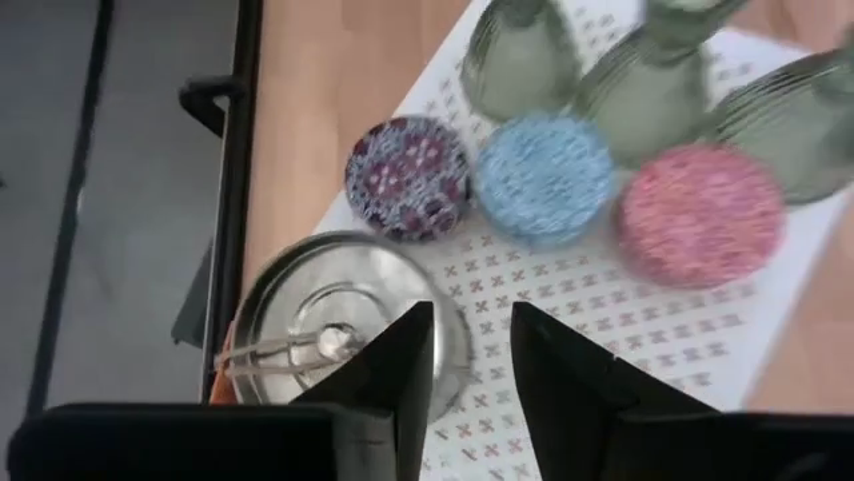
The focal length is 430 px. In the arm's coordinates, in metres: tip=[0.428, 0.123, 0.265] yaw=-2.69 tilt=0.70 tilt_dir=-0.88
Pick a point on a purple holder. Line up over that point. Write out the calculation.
Purple holder: at (408, 174)
Spot straight below the gripper: (496, 355)
Offset right in the picture ≈ -0.035 m
Offset up in the picture ≈ 0.081 m
Picture right, in the arm's axes = (cos(yaw), sin(yaw)) = (cos(-2.69), sin(-2.69)) = (-0.900, -0.436)
Picture up, in the arm's axes = (-sin(yaw), cos(yaw)) = (0.436, -0.900)
Move = offset right × picture right + offset up × picture up = -0.035 × (-0.900, -0.436) + 0.081 × (0.436, -0.900) = (0.067, -0.058) m
New position = tip + move = (0.428, 0.123) + (0.067, -0.058) = (0.495, 0.065) m
Length of the move = √(0.067² + (-0.058)²) = 0.089 m
Lined up already (within 0.02 m)? 0.089 ≥ 0.02, so no
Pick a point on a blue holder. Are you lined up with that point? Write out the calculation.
Blue holder: at (546, 177)
Spot straight below the gripper: (496, 355)
Offset right in the picture ≈ 0.029 m
Offset up in the picture ≈ 0.075 m
Picture right, in the arm's axes = (cos(yaw), sin(yaw)) = (cos(-2.69), sin(-2.69)) = (-0.900, -0.436)
Picture up, in the arm's axes = (-sin(yaw), cos(yaw)) = (0.436, -0.900)
Move = offset right × picture right + offset up × picture up = 0.029 × (-0.900, -0.436) + 0.075 × (0.436, -0.900) = (0.007, -0.080) m
New position = tip + move = (0.428, 0.123) + (0.007, -0.080) = (0.435, 0.043) m
Length of the move = √(0.007² + (-0.080)²) = 0.080 m
Lined up (within 0.02 m)? 0.080 ≥ 0.02, so no
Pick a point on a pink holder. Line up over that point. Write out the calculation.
Pink holder: at (701, 213)
Spot straight below the gripper: (496, 355)
Offset right in the picture ≈ 0.091 m
Offset up in the picture ≈ 0.053 m
Picture right, in the arm's axes = (cos(yaw), sin(yaw)) = (cos(-2.69), sin(-2.69)) = (-0.900, -0.436)
Picture up, in the arm's axes = (-sin(yaw), cos(yaw)) = (0.436, -0.900)
Move = offset right × picture right + offset up × picture up = 0.091 × (-0.900, -0.436) + 0.053 × (0.436, -0.900) = (-0.059, -0.087) m
New position = tip + move = (0.428, 0.123) + (-0.059, -0.087) = (0.369, 0.036) m
Length of the move = √((-0.059)² + (-0.087)²) = 0.105 m
Lined up already (within 0.02 m)? 0.105 ≥ 0.02, so no
